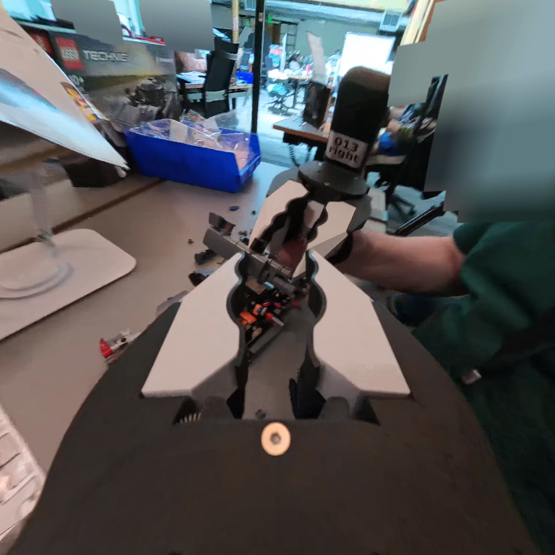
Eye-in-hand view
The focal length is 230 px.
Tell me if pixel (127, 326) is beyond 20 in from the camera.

no

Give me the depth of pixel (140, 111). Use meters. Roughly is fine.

It's 0.60 m away.

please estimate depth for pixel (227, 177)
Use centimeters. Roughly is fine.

Roughly 58 cm.

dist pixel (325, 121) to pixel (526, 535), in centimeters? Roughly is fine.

approx 206 cm

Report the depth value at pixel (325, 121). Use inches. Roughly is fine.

I'd say 67 in.

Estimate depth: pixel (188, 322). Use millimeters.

It's roughly 83 mm from the lens.

